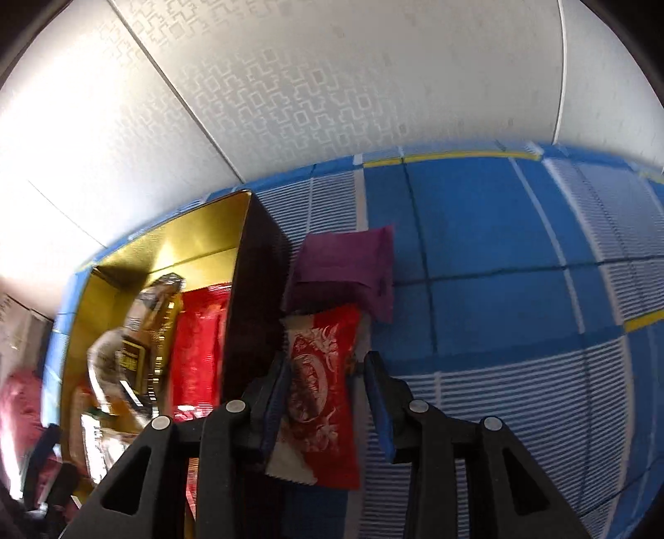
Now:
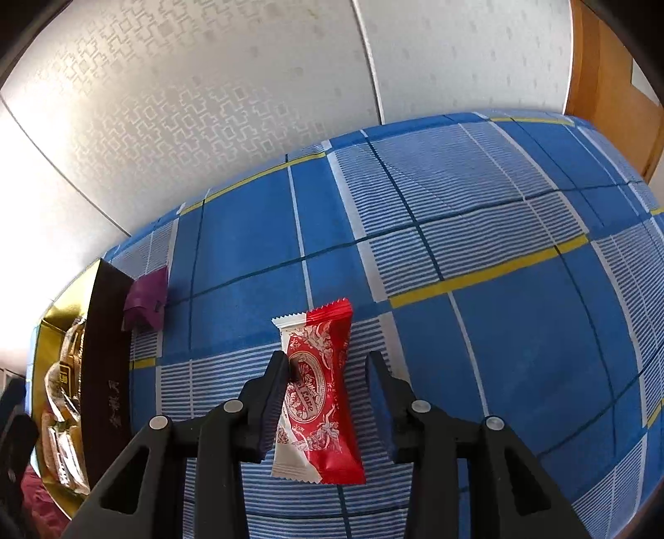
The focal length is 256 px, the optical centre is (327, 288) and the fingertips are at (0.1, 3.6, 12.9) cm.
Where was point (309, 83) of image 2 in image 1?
[516, 78]
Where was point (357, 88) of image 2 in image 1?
[549, 101]
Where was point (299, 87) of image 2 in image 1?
[507, 77]
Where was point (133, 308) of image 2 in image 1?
[337, 282]
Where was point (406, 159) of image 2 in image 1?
[604, 192]
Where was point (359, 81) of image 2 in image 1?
[552, 94]
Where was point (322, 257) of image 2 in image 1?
[580, 271]
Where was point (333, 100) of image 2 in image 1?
[529, 103]
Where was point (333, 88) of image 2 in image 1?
[532, 92]
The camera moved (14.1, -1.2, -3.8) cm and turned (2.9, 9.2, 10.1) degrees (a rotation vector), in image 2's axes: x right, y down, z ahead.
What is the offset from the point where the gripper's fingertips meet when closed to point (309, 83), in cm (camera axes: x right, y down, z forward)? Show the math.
Match in image 1: (516, 78)
Lens distortion: too large to triangulate
Estimated depth ≈ 19.8 cm
Right of the camera ≈ -1.8 cm
Down from the camera ≈ -21.0 cm
From the fingertips = (right, down, depth) - fingertips = (-1.8, -21.0, 19.8) - (0.1, 3.6, 12.9) = (-1.9, -24.6, 6.9) cm
Is that point where the fingertips would close? no
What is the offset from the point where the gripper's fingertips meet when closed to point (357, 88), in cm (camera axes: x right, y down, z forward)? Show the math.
Match in image 1: (549, 101)
Lens distortion: too large to triangulate
Estimated depth ≈ 21.1 cm
Right of the camera ≈ 3.3 cm
Down from the camera ≈ -21.5 cm
From the fingertips = (right, down, depth) - fingertips = (3.3, -21.5, 21.1) - (0.1, 3.6, 12.9) = (3.2, -25.1, 8.2) cm
Is that point where the fingertips would close? no
